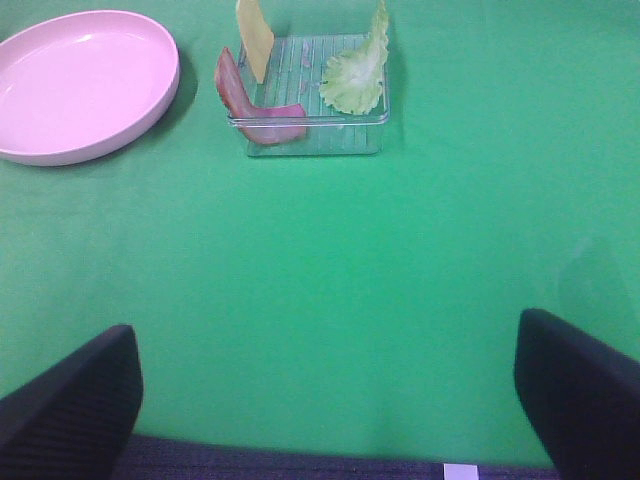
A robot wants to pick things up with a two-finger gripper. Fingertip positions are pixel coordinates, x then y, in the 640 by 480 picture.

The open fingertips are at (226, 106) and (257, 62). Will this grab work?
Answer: No

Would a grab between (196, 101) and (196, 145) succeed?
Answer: No

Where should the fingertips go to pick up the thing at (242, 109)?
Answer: [[206, 104], [311, 96]]

